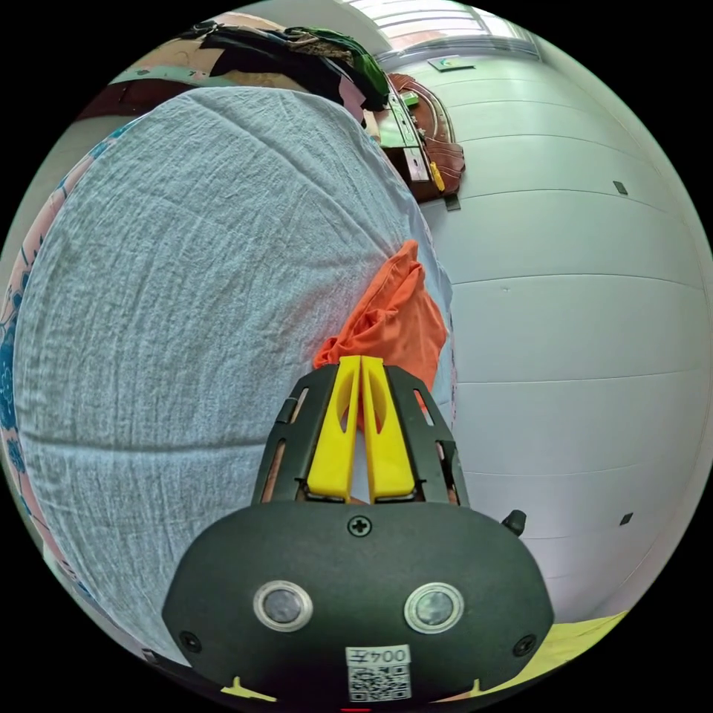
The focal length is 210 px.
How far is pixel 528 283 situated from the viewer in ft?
3.552

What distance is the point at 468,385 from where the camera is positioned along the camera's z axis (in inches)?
53.96

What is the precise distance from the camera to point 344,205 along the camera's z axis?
0.996ft

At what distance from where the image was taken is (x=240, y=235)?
0.160 m

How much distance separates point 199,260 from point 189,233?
0.086 feet

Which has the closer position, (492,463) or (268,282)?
(268,282)

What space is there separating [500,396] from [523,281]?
32.07 inches

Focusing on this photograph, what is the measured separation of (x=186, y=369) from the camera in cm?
12.4

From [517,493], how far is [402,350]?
1.722 m

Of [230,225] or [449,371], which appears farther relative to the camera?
[449,371]

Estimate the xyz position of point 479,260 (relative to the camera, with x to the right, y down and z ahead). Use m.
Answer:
(0.853, -0.718, 1.246)

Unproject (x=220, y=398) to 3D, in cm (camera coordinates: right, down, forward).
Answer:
(-11.3, 3.0, 14.7)

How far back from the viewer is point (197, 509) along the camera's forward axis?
0.112 meters

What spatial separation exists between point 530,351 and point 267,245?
1.554 m

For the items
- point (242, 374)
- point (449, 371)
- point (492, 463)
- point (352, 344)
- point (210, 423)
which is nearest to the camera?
point (210, 423)

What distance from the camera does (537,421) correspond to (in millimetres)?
1108

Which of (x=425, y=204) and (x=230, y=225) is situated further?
(x=425, y=204)

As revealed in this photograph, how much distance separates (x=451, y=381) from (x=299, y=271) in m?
1.114

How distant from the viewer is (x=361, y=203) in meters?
0.353

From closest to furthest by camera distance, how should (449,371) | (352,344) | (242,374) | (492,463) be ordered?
(242,374), (352,344), (449,371), (492,463)

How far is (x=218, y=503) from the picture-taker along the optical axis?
0.129 m

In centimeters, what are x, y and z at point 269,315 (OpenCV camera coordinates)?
(-8.8, -4.5, 19.1)

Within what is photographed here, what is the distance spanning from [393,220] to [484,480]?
1787 millimetres
